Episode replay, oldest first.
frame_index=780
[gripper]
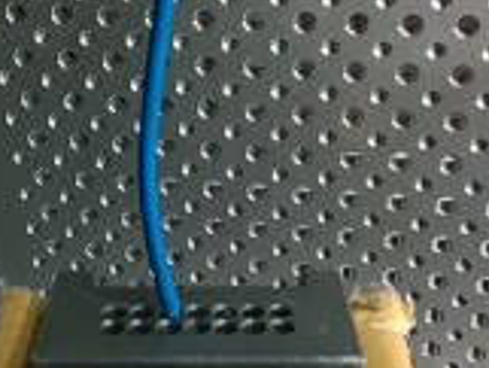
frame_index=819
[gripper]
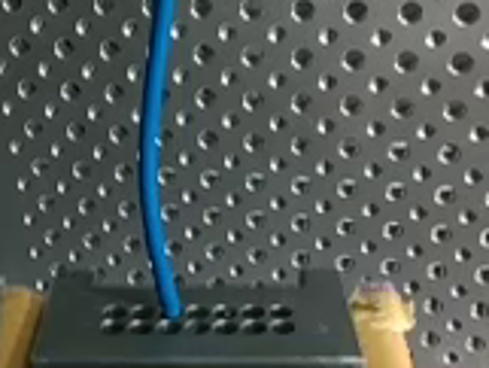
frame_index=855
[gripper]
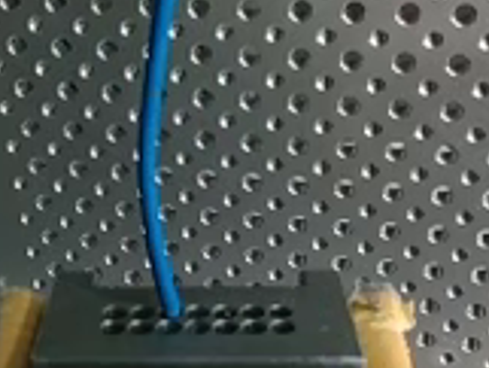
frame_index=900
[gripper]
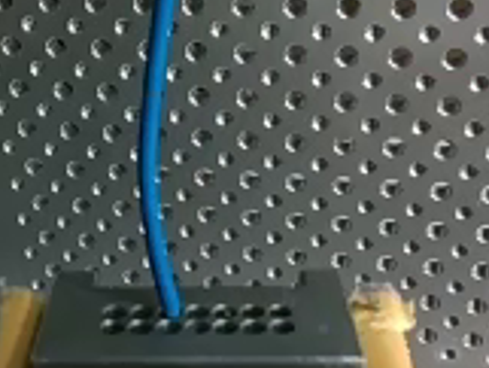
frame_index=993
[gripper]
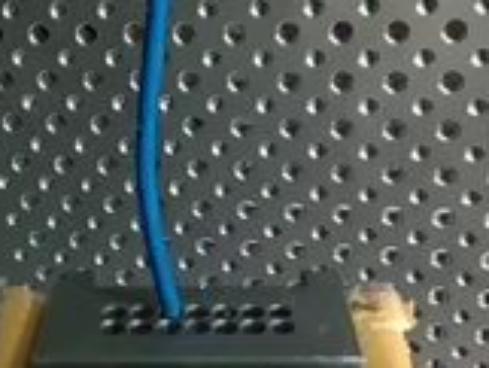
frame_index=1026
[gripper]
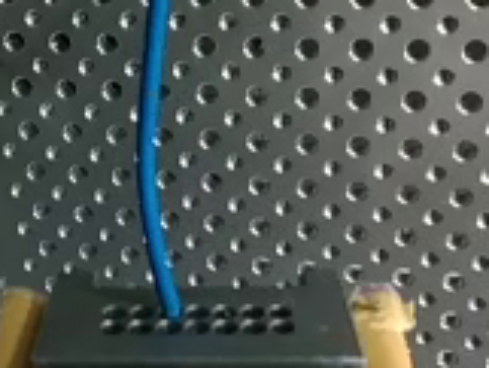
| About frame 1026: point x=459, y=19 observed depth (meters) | 0.331 |
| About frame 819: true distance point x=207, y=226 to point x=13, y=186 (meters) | 0.093 |
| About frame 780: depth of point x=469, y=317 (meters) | 0.420 |
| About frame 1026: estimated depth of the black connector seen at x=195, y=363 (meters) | 0.108 |
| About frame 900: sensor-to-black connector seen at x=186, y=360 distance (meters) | 0.107 |
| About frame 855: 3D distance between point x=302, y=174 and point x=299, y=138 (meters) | 0.017 |
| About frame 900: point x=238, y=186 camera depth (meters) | 0.401 |
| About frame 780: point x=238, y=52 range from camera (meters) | 0.367 |
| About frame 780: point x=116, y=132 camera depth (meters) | 0.396 |
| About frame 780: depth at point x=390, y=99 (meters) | 0.369 |
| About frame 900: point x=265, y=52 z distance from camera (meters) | 0.363 |
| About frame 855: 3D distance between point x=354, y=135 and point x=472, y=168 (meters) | 0.050 |
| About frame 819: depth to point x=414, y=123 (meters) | 0.373 |
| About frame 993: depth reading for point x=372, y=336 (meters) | 0.122 |
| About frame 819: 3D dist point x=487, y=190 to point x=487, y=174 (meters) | 0.008 |
